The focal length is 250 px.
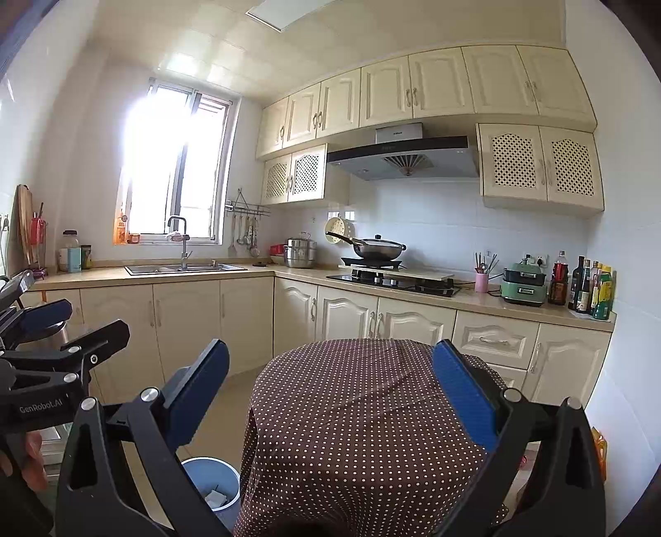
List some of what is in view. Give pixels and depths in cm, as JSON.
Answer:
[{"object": "table", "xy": [363, 413], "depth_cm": 39.1}]

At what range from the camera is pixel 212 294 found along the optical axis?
54.22 inches

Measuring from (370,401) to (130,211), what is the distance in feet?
6.264

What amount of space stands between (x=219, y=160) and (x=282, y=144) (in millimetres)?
592

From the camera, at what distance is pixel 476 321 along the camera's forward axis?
3.168 feet

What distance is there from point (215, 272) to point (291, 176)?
1.070 meters

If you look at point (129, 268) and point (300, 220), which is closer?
point (129, 268)

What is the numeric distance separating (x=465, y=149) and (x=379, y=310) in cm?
92.8

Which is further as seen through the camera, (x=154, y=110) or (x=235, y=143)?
(x=235, y=143)

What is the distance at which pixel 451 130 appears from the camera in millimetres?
1239

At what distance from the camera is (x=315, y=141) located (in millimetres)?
1729

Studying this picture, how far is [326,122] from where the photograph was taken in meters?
1.611

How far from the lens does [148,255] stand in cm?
148.9

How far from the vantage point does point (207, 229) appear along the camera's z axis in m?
2.005

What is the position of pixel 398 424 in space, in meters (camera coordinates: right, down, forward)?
(0.114, 0.258, 0.355)

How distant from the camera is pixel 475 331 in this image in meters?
0.969

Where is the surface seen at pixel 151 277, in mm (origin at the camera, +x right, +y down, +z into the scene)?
(-911, 45, 1077)

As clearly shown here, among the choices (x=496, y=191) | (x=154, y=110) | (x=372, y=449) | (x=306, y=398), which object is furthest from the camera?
(x=154, y=110)
